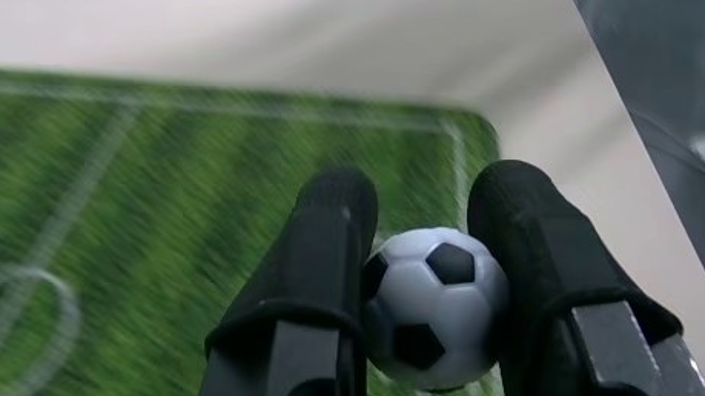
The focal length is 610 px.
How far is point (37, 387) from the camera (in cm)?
12.0
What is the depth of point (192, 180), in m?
0.16
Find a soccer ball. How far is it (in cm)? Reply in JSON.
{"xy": [435, 289], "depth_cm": 7.6}
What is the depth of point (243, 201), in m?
0.16
